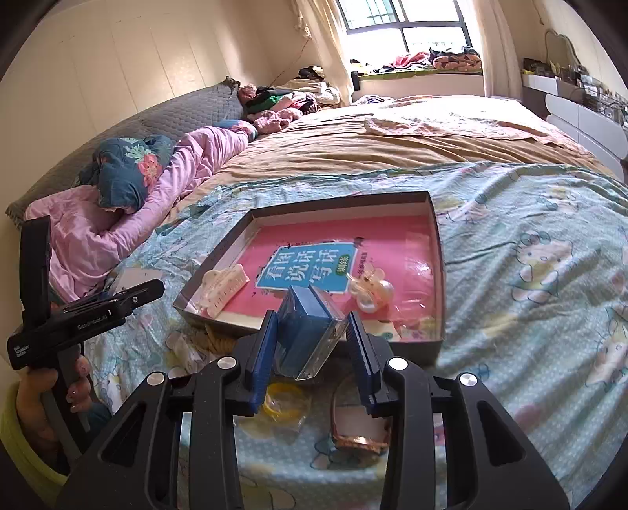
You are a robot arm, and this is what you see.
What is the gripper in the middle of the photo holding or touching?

A small blue box

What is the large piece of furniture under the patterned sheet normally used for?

Sleeping on

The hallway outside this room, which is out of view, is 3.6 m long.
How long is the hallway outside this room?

The hallway is 3.6 m long.

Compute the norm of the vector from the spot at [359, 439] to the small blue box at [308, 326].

Measured point to point, the spot at [359, 439] and the small blue box at [308, 326] are 95 millimetres apart.

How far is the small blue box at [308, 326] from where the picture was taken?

The estimated depth of the small blue box at [308, 326] from the camera is 105 millimetres.

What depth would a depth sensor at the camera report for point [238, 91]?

The z-distance from the camera to point [238, 91] is 1801 millimetres.

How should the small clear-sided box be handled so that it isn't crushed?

Grip it gently by its sides

